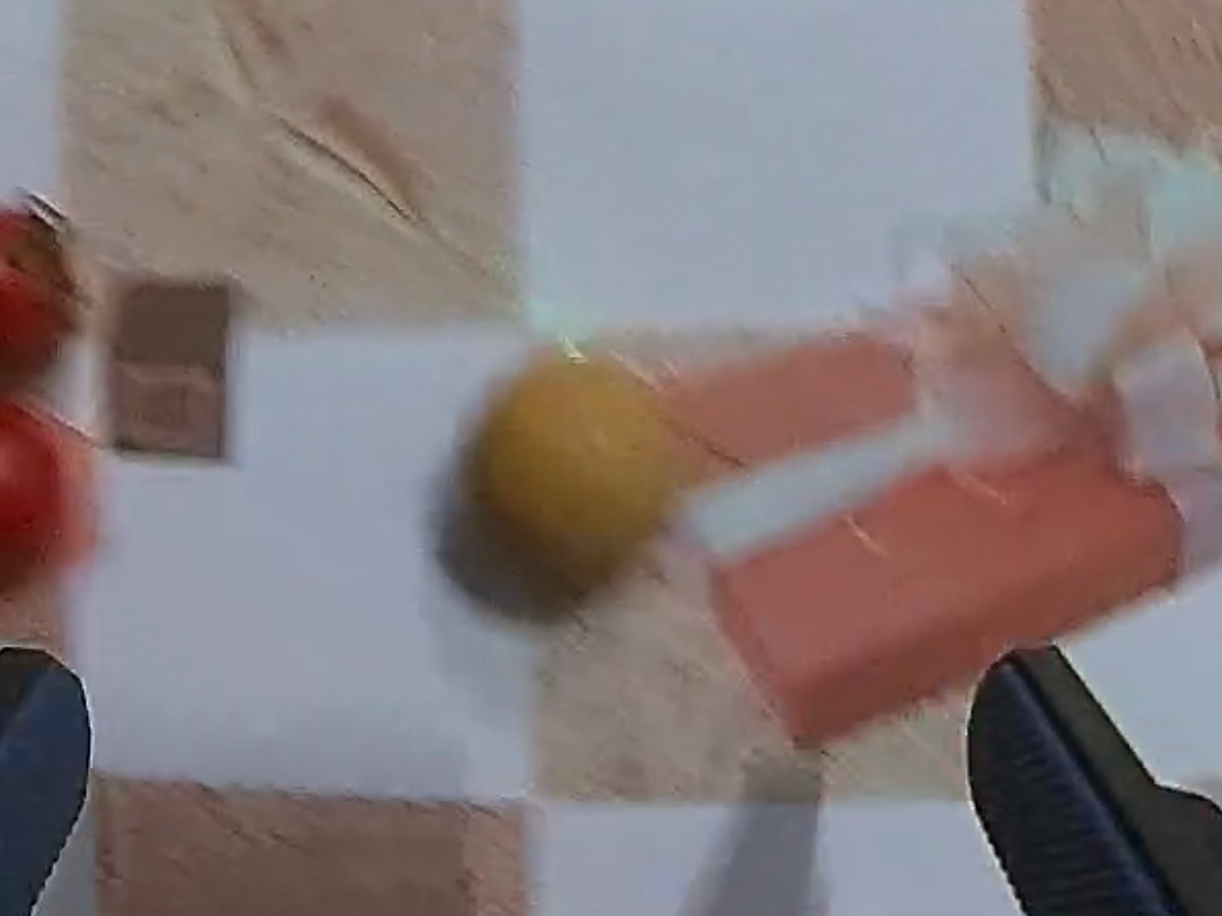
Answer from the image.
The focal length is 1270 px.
Query: The lone tan fruit @ (565, 471) is how far from the camera?
Result: 14 cm
